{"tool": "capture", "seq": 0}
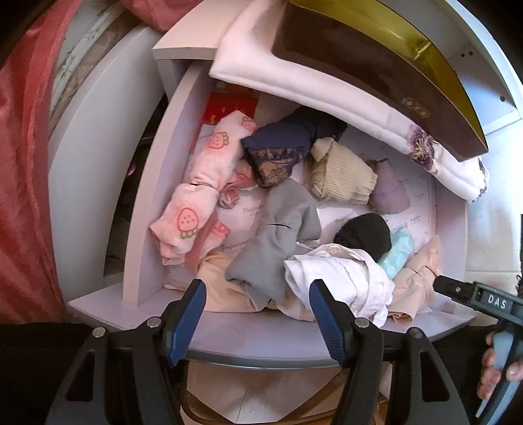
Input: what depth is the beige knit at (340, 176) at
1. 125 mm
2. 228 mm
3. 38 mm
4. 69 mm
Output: 2
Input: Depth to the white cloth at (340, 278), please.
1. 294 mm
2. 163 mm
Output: 2
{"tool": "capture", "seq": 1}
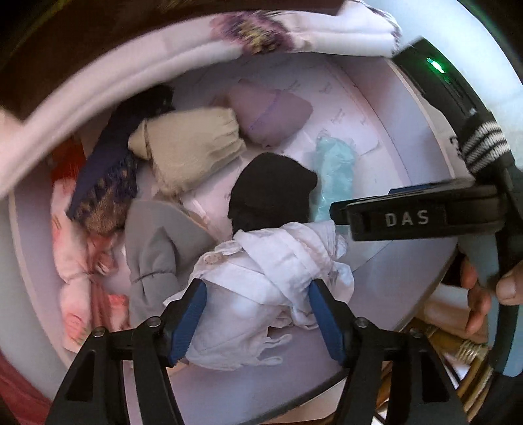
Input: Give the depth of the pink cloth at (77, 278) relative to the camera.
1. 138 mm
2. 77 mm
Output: 1
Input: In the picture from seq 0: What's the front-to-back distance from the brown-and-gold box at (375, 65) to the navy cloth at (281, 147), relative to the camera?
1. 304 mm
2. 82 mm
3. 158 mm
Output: 2
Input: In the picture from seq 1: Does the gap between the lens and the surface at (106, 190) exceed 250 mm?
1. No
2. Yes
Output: 1
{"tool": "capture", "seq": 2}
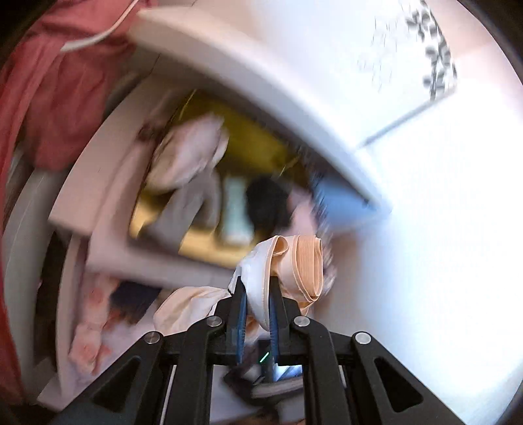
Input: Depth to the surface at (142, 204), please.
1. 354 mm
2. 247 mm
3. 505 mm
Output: 2
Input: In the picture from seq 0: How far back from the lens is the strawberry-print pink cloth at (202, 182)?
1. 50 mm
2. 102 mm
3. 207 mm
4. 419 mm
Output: 3
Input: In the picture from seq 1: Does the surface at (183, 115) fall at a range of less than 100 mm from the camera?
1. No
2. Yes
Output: 1
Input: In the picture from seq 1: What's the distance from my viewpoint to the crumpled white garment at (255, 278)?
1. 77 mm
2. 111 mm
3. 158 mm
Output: 2
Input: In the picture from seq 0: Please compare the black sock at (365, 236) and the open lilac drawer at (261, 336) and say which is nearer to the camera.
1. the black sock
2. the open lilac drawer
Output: 2
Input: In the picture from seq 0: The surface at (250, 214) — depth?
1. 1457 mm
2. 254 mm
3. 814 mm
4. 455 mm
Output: 2
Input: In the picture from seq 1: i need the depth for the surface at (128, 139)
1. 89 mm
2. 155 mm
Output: 2
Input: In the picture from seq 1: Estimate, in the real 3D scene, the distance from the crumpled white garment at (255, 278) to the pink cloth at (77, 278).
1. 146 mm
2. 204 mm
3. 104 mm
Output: 1
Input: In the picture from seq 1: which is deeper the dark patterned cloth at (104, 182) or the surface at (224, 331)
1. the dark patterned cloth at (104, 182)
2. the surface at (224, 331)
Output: 1
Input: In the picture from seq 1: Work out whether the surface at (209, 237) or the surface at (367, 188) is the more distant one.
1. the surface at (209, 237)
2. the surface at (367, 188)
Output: 2
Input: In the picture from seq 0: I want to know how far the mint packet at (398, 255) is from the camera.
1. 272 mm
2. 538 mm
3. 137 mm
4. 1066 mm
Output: 1
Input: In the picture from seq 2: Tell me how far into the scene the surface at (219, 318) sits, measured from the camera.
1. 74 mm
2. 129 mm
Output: 1
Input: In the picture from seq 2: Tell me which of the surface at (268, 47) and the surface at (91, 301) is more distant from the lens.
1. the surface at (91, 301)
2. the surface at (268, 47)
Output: 2
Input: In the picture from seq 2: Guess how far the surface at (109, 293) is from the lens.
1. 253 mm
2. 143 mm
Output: 1
